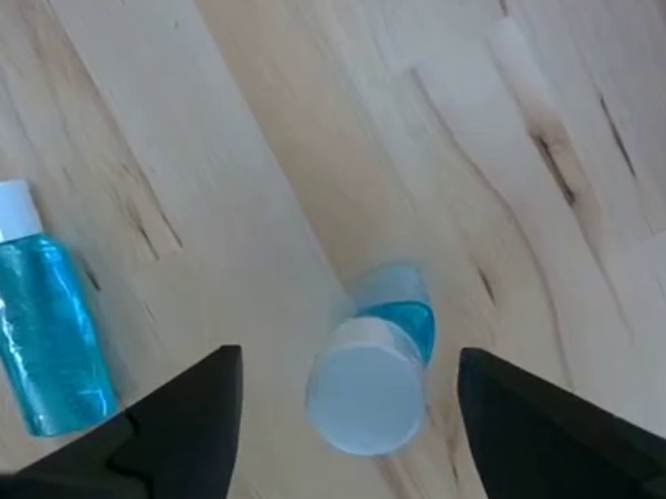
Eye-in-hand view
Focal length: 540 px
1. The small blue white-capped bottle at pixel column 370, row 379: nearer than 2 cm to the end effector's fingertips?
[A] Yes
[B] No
A
